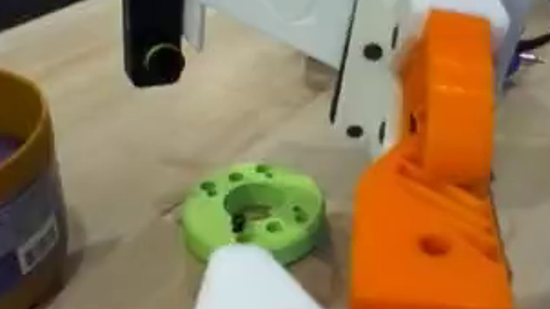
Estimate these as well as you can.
**The light green disc at pixel <253, 209>: more than 95 centimetres from the lens or not? Yes or no?**
no

**Kindly provide the distance between the light green disc at pixel <253, 209> and pixel <347, 104>. I need it in cm. Leave out the unit.**
17.6

**From pixel <314, 31>, how far is pixel <523, 89>? I need it in cm. Leave out the unit.**
33.5

